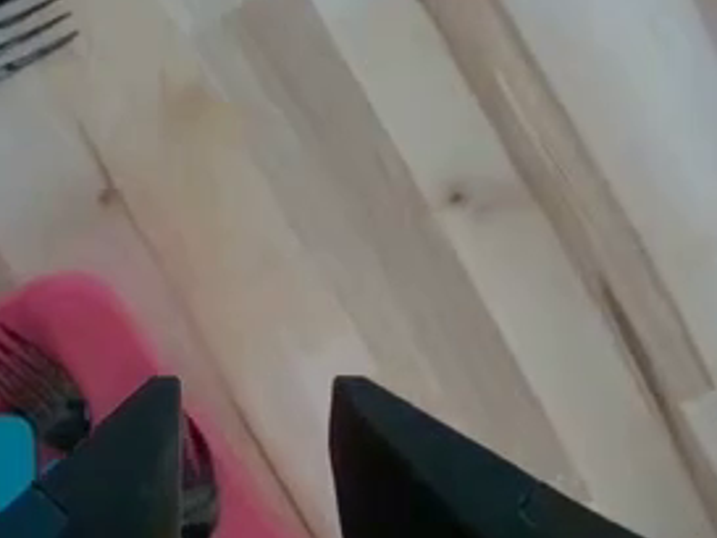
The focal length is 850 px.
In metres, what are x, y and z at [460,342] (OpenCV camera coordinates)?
(0.035, 0.027, 0.320)

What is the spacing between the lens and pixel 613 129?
321 millimetres

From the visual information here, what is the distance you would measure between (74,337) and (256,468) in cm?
8.2

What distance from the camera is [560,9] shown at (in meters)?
0.31

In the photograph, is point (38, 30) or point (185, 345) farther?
point (185, 345)

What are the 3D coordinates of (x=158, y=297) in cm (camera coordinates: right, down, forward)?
(-7.1, 1.0, 29.5)

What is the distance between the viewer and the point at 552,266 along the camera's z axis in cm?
32.3

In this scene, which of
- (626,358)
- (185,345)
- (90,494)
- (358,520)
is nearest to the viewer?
(90,494)

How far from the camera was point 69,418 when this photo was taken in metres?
0.29

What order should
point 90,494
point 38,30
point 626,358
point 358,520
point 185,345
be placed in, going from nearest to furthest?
1. point 90,494
2. point 358,520
3. point 38,30
4. point 185,345
5. point 626,358

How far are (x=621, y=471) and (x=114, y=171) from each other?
0.22m

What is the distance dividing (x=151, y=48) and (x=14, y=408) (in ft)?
0.44

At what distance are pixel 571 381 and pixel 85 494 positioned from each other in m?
0.28

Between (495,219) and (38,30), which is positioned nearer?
(38,30)

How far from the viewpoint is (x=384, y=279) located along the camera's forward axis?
0.31 m

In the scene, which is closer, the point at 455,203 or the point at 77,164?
the point at 77,164

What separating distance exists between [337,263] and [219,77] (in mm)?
77

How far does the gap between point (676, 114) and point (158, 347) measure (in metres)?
0.20

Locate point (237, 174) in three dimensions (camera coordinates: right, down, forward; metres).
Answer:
(-0.042, -0.033, 0.295)

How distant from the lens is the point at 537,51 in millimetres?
311

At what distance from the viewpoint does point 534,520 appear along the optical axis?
75 millimetres

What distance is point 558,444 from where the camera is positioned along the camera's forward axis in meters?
0.33

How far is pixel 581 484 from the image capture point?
0.34 meters
